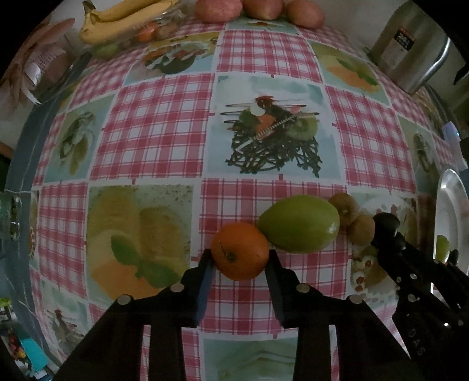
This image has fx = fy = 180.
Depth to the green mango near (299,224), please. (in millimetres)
Approx. 99 mm.

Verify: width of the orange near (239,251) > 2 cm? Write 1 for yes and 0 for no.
1

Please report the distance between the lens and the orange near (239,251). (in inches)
Approx. 3.9 in.

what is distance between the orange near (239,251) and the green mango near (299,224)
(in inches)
Approx. 1.5 in.

